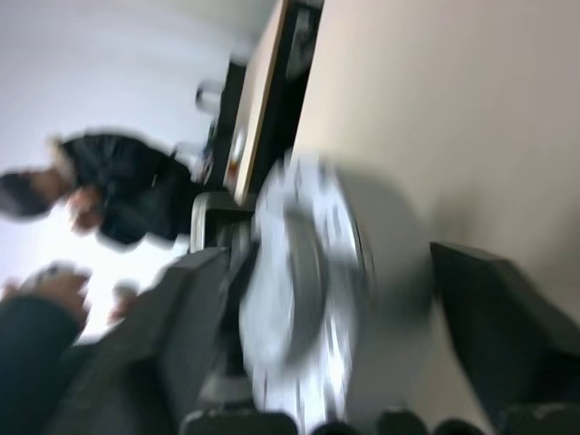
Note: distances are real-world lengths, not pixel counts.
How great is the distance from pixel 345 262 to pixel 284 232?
33mm

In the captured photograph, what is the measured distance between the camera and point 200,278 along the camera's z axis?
83 mm

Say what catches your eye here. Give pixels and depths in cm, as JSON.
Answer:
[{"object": "spoked rotor", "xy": [304, 300], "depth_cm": 12.0}]

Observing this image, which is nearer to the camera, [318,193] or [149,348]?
[149,348]

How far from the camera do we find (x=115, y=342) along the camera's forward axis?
6.1cm

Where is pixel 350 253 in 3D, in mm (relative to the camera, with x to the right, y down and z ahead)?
(19, 11, 106)

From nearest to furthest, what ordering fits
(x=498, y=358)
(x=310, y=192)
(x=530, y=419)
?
(x=530, y=419), (x=498, y=358), (x=310, y=192)

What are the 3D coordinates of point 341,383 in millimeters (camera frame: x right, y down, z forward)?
(16, 48, 103)

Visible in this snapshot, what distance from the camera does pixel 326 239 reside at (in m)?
0.12

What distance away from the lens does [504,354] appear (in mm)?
74

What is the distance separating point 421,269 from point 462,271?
2.1cm

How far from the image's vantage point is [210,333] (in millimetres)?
91

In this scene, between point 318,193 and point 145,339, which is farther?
point 318,193

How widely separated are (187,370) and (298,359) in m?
0.06

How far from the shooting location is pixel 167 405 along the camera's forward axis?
2.47 inches

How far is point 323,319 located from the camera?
119mm

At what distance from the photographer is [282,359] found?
0.13 metres
